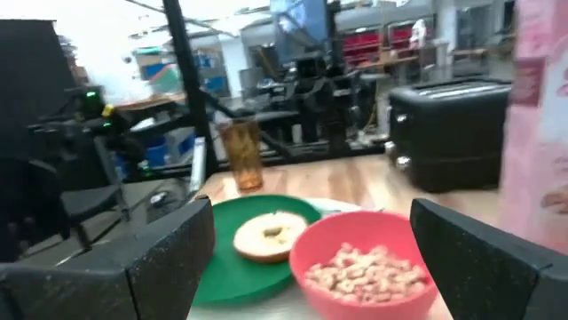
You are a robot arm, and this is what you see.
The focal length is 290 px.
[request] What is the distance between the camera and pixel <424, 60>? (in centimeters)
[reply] 424.1
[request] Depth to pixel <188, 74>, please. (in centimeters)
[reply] 73.6
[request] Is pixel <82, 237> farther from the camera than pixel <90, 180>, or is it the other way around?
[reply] pixel <90, 180>
